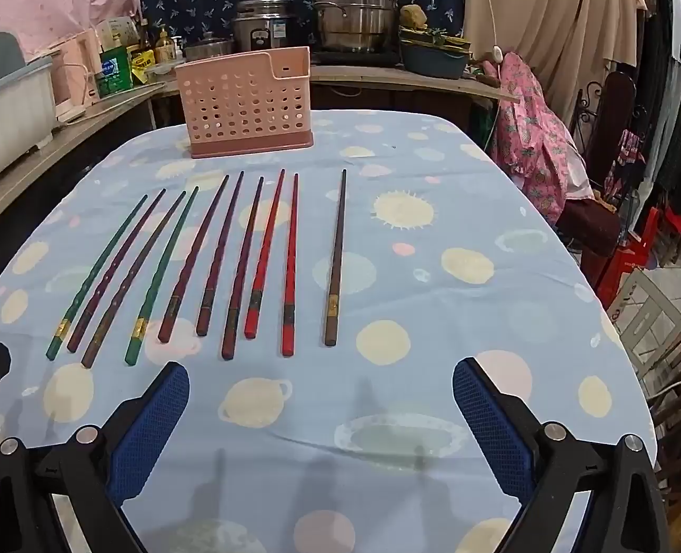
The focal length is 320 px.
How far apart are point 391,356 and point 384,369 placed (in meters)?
0.01

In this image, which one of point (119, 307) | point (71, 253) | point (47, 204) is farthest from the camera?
point (47, 204)

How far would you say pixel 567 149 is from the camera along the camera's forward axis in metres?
0.88

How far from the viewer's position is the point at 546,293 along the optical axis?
0.24 m

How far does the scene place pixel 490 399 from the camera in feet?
0.28

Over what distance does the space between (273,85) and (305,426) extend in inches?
15.71

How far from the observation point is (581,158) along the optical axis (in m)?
0.90

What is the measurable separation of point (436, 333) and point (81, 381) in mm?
258

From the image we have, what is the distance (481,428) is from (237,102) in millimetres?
444

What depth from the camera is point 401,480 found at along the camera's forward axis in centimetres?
14.5

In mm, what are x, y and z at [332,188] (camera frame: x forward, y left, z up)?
(350, 8, 97)

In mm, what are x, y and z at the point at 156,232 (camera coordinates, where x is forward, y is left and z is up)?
(294, 188, 45)

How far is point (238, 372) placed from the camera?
0.19 meters

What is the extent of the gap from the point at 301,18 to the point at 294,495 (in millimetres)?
1512

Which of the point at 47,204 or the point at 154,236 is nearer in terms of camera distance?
the point at 154,236

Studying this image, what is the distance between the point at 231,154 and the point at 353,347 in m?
0.35

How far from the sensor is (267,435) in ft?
0.53

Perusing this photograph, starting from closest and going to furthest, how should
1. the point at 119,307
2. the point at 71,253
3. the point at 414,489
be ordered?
the point at 414,489, the point at 119,307, the point at 71,253

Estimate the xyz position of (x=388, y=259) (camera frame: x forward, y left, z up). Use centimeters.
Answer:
(26.8, -4.0, 1.4)

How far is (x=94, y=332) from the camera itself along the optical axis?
20.2cm

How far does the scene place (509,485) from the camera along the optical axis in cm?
6.6

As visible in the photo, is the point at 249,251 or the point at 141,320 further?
the point at 249,251

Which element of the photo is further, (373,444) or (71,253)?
(71,253)
